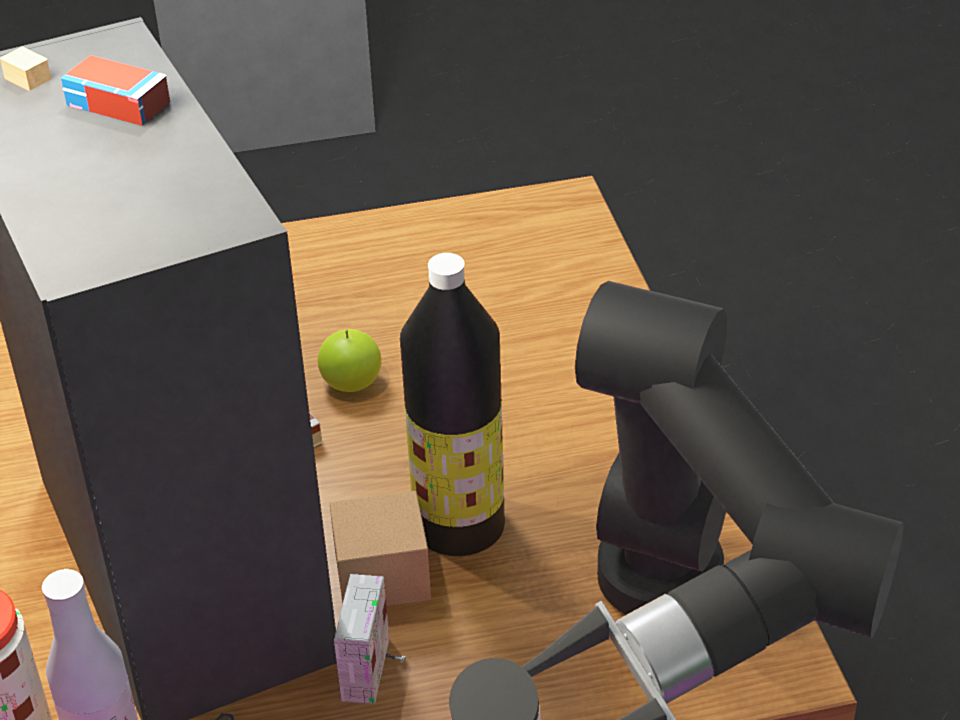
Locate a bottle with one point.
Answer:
(454,413)

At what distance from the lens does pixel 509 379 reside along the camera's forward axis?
71.52 inches

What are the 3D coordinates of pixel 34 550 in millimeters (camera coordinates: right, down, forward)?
(-426, 182, 1644)

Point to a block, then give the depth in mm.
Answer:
(26, 68), 1376 mm

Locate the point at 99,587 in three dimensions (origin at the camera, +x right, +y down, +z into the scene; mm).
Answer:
(-323, 193, 1461)

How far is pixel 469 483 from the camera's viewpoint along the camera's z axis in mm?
1564

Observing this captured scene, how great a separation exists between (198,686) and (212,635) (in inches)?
2.30

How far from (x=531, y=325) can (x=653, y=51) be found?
2010mm

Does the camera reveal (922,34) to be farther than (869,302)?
Yes

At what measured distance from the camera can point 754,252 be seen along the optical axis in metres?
3.19

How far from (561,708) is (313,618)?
227 mm

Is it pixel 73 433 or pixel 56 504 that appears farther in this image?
pixel 56 504

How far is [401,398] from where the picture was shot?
5.899ft

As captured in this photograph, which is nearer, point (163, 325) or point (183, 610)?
point (163, 325)

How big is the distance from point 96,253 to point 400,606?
51.1cm

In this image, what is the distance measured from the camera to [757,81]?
11.993 ft

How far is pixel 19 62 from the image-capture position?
1.38 meters

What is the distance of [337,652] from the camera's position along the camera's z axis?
57.14 inches

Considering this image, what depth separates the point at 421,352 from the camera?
1477 mm
